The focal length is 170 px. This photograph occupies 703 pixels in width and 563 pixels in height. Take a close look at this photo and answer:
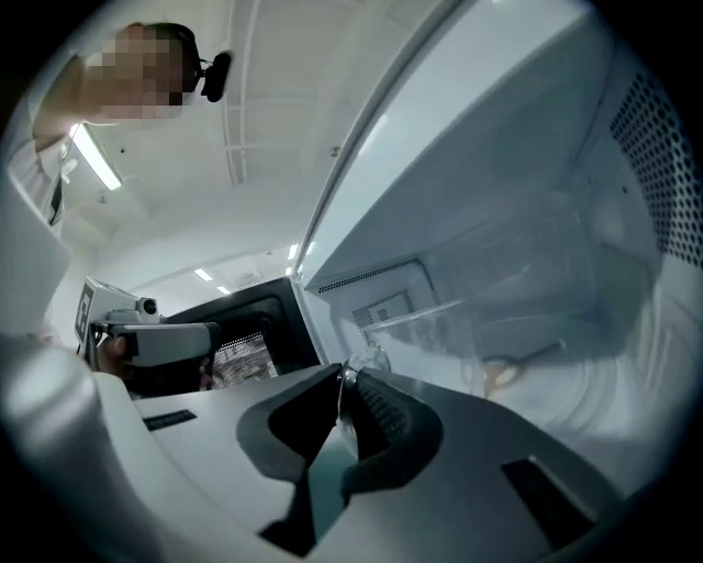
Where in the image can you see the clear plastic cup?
[494, 315]

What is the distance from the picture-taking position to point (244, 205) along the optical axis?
7.809 ft

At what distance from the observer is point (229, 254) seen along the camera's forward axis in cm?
229.0

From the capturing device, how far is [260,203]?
2.50 meters

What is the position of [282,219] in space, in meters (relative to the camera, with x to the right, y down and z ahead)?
(-1.196, -1.071, 2.677)

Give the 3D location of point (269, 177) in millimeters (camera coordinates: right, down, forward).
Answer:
(-1466, -1850, 2521)

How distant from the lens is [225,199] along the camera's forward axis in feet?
7.32

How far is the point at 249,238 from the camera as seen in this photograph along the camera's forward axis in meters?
2.44

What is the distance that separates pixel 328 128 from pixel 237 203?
196.2cm

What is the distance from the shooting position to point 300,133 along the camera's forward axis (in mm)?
2054

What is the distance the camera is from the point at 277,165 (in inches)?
95.69

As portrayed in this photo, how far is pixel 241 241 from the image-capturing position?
2378mm
